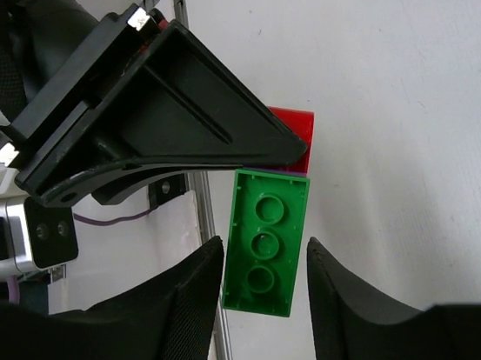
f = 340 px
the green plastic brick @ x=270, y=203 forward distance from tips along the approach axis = 12 millimetres
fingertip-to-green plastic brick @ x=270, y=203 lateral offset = 3 millimetres to the right
